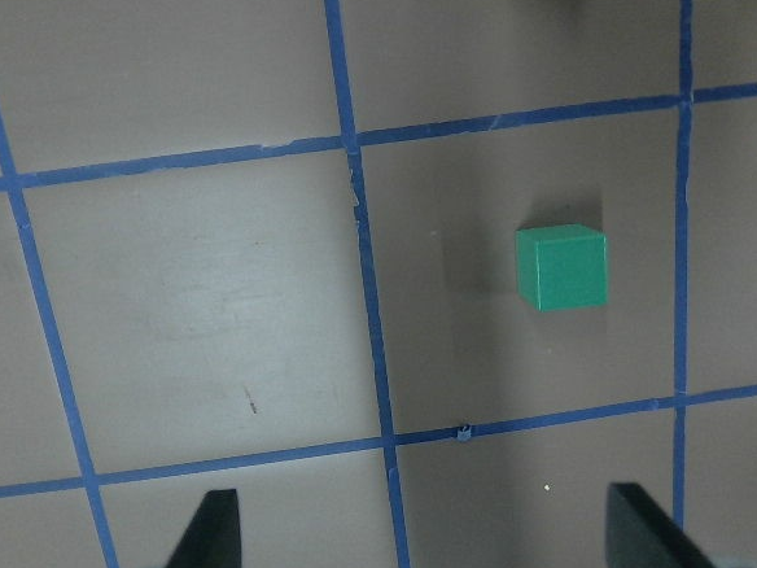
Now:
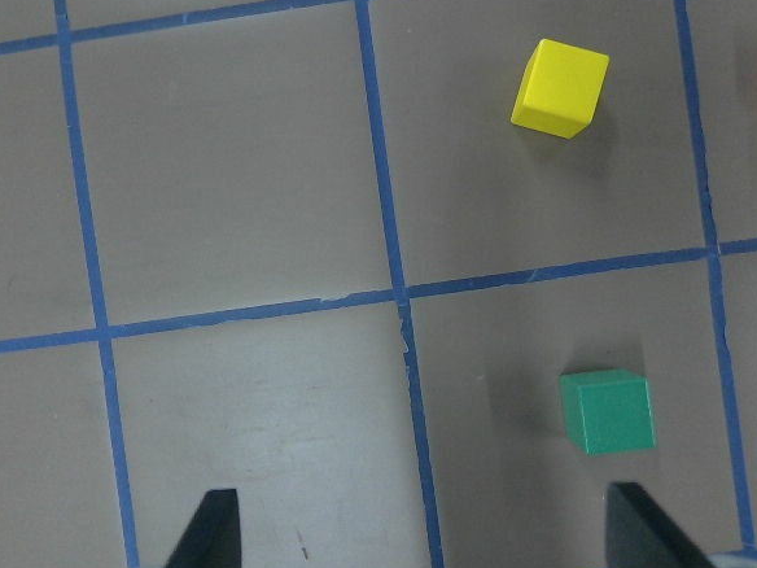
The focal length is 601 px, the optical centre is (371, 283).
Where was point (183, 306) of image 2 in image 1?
[103, 152]
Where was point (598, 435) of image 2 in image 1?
[551, 291]
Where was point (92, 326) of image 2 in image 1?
out of view
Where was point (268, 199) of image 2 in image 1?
[196, 23]
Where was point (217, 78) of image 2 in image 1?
out of view
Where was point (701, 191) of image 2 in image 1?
[683, 29]
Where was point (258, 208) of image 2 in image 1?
[184, 34]
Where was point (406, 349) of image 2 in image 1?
[356, 202]
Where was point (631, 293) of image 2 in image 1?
[597, 144]
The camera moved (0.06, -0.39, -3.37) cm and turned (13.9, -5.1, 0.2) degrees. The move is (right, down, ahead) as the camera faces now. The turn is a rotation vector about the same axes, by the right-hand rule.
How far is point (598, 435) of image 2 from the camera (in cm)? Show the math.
Same point in image 1: (551, 291)
Lens distortion: small
Corrected for the turn = (551, 291) rotated by (-13.9, 5.1, -0.2) degrees = (619, 442)
Shift in x = 619 - 598 = 21 px
Pixels from centre = 619 - 371 = 248 px
Depth = (focal length * move right - pixels from centre * move ahead) / shift = (601 * 0.06 - 248 * (-3.37)) / 21 = (36.06 - (-835.76)) / 21 = 871.82 / 21 = 41.5 cm
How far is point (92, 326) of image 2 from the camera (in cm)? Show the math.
Same point in image 1: out of view, so can't triangulate
Depth ≈ 47.7 cm
